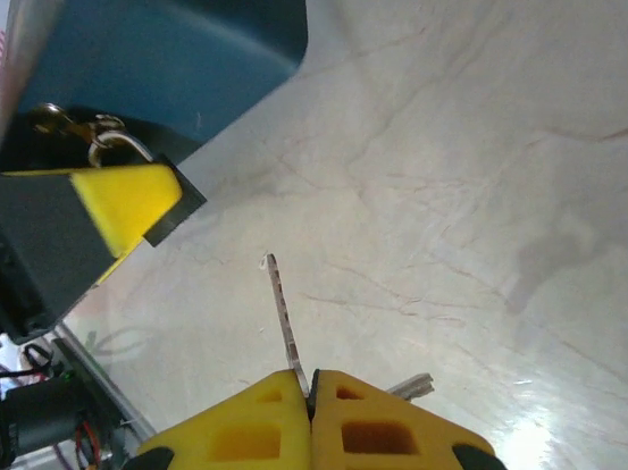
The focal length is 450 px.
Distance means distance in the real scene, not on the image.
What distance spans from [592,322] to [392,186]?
0.254 ft

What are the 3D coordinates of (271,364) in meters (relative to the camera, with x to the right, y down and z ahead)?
(-0.021, 0.066, 0.228)

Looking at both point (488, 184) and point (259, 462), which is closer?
point (259, 462)

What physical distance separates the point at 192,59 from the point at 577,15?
115mm

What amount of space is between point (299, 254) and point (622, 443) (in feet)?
0.437

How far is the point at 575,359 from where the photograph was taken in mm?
127

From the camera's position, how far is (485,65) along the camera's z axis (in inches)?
5.51

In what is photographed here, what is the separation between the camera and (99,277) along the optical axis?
0.542 feet

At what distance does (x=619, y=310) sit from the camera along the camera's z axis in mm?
119

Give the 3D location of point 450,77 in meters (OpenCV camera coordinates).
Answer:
(0.045, -0.052, 0.149)

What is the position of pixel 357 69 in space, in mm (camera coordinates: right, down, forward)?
(17, -65, 176)

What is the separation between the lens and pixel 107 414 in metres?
0.387

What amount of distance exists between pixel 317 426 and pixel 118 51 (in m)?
0.128

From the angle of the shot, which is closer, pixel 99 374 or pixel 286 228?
pixel 286 228

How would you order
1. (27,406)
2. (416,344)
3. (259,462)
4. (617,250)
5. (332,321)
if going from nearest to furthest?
(259,462) < (617,250) < (416,344) < (332,321) < (27,406)

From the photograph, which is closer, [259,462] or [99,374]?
[259,462]

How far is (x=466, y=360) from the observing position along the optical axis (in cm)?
15.1

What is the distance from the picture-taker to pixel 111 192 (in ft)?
0.537

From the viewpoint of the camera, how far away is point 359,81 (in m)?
0.176

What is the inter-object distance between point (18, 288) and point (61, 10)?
105mm

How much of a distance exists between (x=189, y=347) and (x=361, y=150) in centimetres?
18.5

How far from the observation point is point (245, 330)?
24.2 centimetres

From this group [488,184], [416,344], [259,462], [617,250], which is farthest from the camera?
[416,344]
